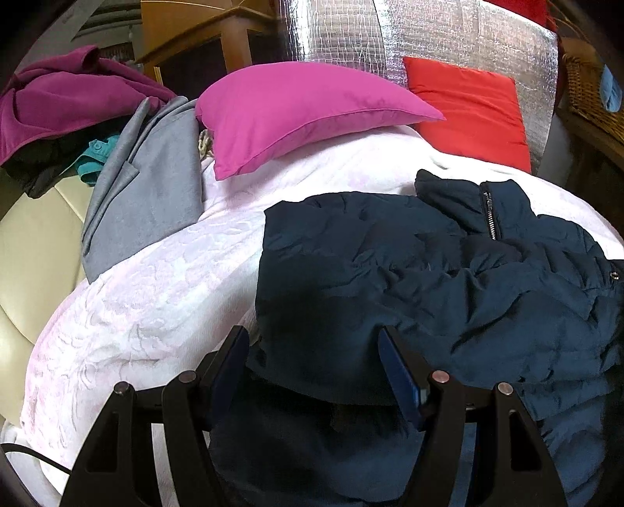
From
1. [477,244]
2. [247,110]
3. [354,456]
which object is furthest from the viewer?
[247,110]

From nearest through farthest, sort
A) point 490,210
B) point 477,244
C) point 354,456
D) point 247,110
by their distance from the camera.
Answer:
point 354,456 → point 477,244 → point 490,210 → point 247,110

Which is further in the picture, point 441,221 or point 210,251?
point 210,251

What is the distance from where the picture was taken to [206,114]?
1.052 feet

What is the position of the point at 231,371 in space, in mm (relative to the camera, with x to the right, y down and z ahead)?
(-34, 43, 89)

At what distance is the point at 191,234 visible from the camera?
0.34m

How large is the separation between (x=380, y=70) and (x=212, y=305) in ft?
2.79

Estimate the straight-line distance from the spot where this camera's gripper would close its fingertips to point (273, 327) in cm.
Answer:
3.5

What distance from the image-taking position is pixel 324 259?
181 mm

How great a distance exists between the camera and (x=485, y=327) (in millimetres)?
117

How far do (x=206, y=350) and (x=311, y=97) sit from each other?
1.071 ft

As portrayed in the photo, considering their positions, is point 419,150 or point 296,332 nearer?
point 296,332

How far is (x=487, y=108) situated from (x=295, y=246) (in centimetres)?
74.1

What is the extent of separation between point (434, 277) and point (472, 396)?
0.10 m

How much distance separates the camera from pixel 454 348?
11.7cm

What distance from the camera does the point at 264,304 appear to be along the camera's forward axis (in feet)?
0.56

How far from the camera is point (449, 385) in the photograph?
6.6 cm

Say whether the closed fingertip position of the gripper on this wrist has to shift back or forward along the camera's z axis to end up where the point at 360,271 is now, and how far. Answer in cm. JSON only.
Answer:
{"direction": "forward", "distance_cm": 3.7}

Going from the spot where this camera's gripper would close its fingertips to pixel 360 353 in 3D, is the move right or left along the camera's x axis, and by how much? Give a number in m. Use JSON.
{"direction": "right", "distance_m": 0.027}

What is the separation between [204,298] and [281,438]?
0.16m

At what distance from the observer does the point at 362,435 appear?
113 millimetres

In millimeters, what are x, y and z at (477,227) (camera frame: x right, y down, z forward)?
(189, -45, 223)

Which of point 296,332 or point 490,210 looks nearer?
point 296,332

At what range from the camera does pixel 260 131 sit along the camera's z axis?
264mm

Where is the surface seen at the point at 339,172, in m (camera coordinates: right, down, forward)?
(0.045, -0.156, 0.372)

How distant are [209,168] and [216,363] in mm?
439

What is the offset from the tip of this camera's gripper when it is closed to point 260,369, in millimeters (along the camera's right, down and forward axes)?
(-33, 33, 14)
